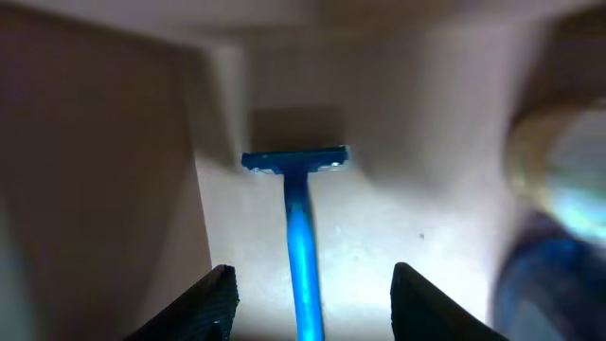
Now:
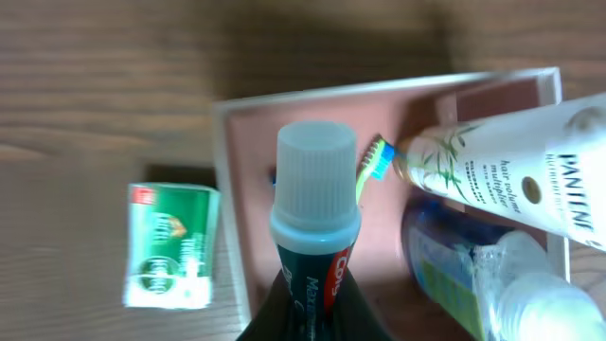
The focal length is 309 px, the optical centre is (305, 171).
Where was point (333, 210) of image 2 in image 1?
moved
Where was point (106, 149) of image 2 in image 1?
out of view
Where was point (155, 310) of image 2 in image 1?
out of view
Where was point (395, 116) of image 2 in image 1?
[529, 56]
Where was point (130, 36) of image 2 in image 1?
out of view
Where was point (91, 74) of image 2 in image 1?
out of view
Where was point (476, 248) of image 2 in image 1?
out of view
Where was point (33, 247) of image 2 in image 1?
out of view
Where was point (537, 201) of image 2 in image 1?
out of view
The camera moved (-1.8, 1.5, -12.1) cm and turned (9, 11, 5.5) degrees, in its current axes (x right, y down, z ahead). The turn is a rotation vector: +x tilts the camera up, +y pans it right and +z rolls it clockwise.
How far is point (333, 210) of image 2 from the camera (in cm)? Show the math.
Match in image 1: it moved, so can't triangulate
Depth by eye ≈ 6.2 cm
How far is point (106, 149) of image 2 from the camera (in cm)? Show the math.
Match in image 1: out of view, so can't triangulate
Depth by eye ≈ 22.4 cm
